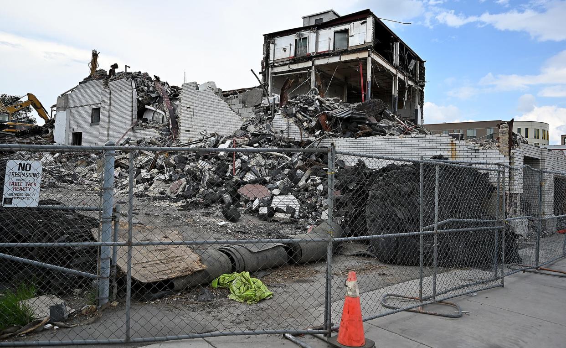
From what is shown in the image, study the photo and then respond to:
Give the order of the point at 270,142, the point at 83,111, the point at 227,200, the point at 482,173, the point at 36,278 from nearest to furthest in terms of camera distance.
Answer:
the point at 36,278 → the point at 482,173 → the point at 227,200 → the point at 270,142 → the point at 83,111

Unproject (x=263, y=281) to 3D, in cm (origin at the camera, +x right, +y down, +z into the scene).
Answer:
(-29, 159, 542)

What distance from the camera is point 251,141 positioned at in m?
14.3

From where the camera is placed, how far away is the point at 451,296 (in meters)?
4.93

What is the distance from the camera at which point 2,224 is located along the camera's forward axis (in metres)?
4.60

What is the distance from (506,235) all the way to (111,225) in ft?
24.2

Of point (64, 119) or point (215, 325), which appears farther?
point (64, 119)

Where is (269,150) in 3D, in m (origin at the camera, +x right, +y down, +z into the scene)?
(-0.13, -0.22, 3.44)

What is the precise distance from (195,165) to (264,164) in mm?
2628

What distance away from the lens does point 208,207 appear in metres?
10.0

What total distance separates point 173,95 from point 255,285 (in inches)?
757

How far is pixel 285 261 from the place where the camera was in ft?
19.7

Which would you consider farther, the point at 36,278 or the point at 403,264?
the point at 403,264

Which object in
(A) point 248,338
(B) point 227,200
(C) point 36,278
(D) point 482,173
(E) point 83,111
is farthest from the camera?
(E) point 83,111

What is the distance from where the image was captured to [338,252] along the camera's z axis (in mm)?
7258

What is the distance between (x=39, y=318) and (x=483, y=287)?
5.72 metres

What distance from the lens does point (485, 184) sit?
27.6 ft

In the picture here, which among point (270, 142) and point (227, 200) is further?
point (270, 142)

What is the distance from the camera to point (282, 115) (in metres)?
15.1

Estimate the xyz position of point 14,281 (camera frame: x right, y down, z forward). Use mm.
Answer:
(-3086, 1230, 4184)

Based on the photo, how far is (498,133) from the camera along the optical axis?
10.5 metres

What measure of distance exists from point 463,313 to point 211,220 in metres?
5.99

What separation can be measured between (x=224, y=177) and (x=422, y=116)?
76.6ft
